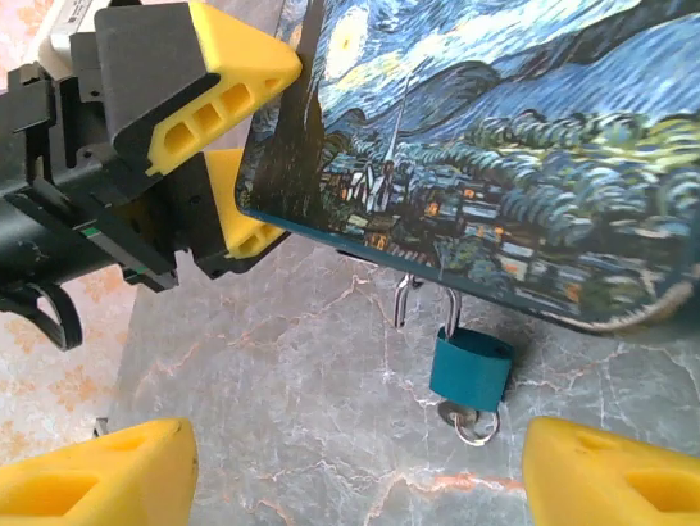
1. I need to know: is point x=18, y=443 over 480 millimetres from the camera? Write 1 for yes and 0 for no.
1
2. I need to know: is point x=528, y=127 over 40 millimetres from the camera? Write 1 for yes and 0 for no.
1
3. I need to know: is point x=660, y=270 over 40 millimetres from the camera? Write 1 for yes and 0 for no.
1
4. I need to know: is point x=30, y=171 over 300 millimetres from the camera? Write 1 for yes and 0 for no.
0
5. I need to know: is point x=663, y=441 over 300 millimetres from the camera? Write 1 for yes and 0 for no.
0
